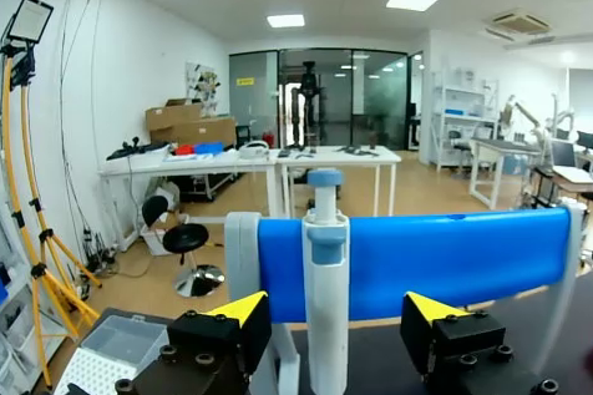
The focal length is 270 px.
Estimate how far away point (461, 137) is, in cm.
410.3
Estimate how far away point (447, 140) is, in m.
4.118
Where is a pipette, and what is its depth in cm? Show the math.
Pixel: (324, 353)
Edges: (305, 305), (348, 305)
Apparent size = 348 - 305 = 43 px
Real size ≈ 2.3 cm
Depth = focal length × real size / apparent size = 270 × 2.3 / 43 = 14.4 cm
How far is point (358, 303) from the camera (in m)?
0.162
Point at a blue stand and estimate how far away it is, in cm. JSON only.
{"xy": [471, 252], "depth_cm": 16.4}
